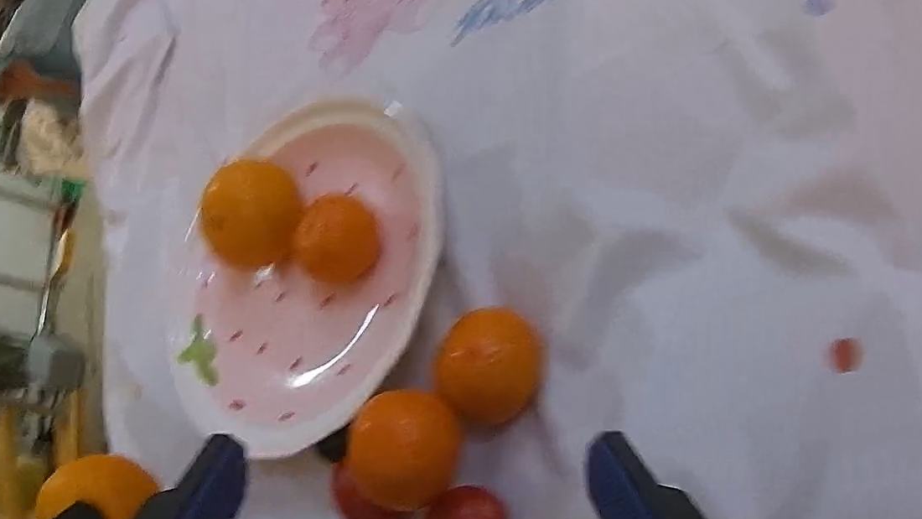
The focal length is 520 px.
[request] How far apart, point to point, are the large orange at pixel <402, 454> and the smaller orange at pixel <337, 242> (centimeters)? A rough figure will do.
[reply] 11
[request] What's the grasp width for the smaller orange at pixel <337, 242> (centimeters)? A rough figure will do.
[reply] 4
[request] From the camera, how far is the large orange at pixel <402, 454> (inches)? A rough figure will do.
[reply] 7
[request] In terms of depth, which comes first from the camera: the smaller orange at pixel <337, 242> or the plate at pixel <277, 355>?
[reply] smaller orange
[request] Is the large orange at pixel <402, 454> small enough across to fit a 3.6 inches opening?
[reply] Yep
